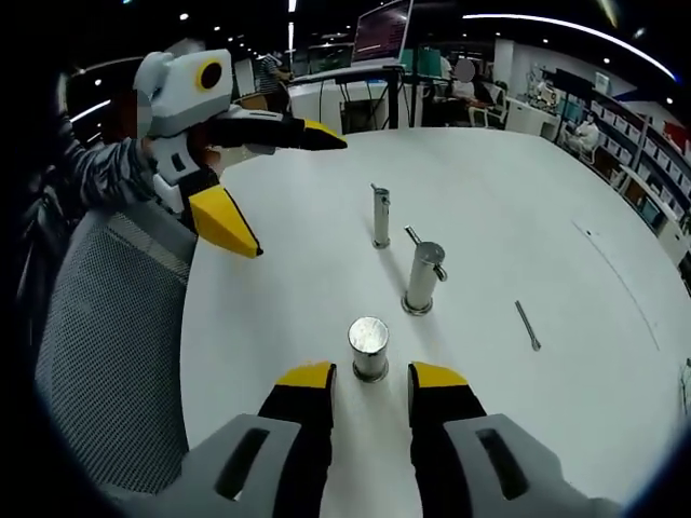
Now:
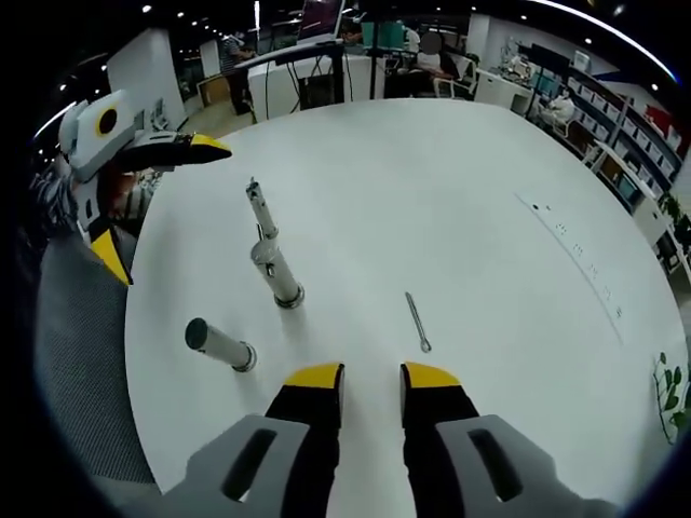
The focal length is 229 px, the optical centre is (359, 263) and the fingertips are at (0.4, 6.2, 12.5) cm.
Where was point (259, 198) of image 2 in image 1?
[387, 204]
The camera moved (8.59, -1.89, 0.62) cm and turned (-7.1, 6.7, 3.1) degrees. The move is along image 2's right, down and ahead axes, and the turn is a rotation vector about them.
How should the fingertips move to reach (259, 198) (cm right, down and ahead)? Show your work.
Same point in image 1: (387, 204)
Lens distortion: too large to triangulate
Depth ≈ 17.8 cm
Right of the camera ≈ -8.6 cm
Down from the camera ≈ -5.7 cm
From the fingertips = (right, down, depth) - fingertips = (-8.6, -5.7, 17.8) - (0.4, 6.2, 12.5) = (-9.0, -11.9, 5.3) cm
Would closing now pinch that exact spot? no
